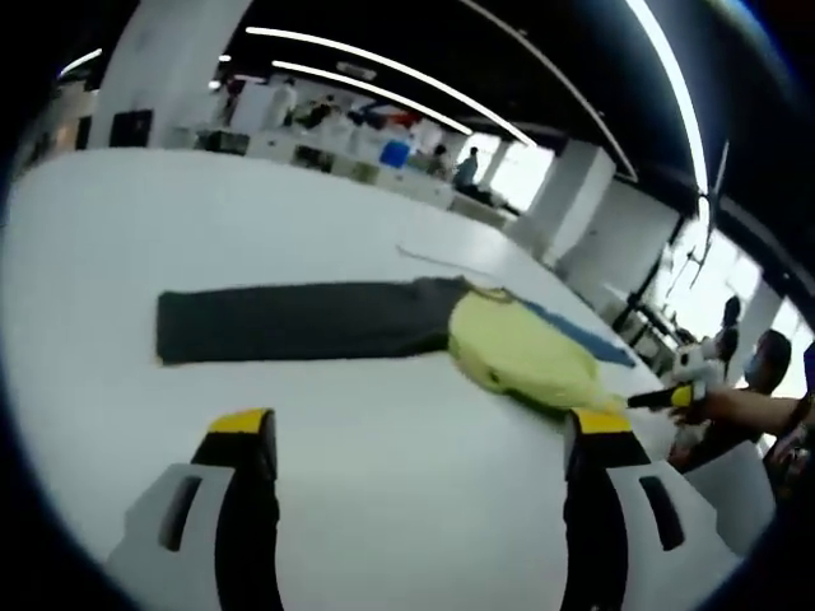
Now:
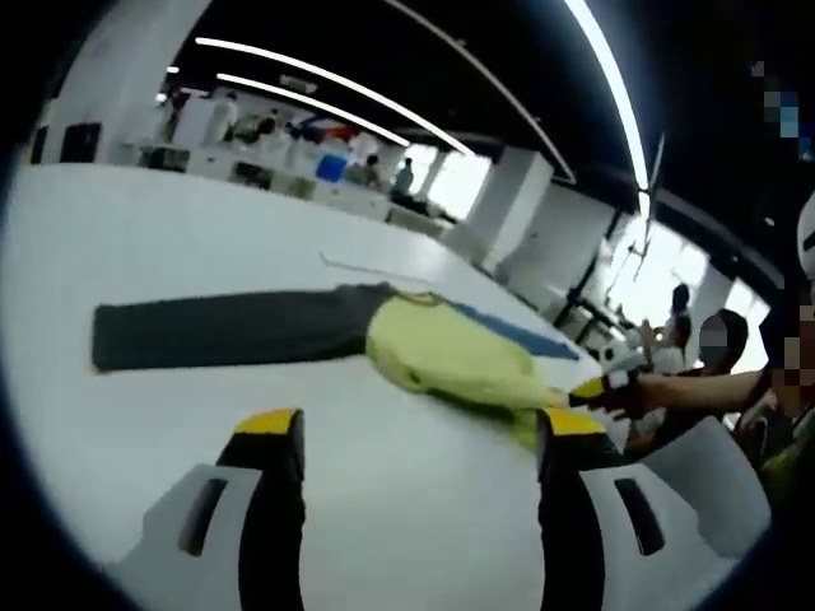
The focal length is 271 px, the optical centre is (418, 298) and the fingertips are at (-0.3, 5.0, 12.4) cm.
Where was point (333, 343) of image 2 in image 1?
[414, 338]
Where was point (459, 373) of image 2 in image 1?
[532, 375]
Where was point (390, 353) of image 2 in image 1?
[471, 351]
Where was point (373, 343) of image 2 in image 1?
[456, 340]
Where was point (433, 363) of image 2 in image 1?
[509, 363]
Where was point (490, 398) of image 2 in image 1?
[562, 402]
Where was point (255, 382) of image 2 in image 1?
[334, 378]
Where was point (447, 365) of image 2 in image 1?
[520, 366]
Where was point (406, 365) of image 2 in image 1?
[487, 365]
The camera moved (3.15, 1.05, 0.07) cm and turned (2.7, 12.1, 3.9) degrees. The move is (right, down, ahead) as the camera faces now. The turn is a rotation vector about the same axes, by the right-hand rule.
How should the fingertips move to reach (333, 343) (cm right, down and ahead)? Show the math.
Same point in image 1: (414, 338)
Lens distortion: too large to triangulate
Depth by eye ≈ 27.8 cm
Right of the camera ≈ -9.2 cm
Down from the camera ≈ 4.7 cm
Offset = (right, down, depth) − fingertips = (-9.2, 4.7, 27.8) − (-0.3, 5.0, 12.4) = (-8.9, -0.3, 15.4) cm
Between the fingers? no
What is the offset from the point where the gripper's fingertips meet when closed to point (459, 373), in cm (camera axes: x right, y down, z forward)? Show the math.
Same point in image 1: (532, 375)
Lens distortion: too large to triangulate
Depth by eye ≈ 28.4 cm
Right of the camera ≈ 4.4 cm
Down from the camera ≈ 8.1 cm
Offset = (right, down, depth) − fingertips = (4.4, 8.1, 28.4) − (-0.3, 5.0, 12.4) = (4.7, 3.1, 16.0) cm
Between the fingers? no
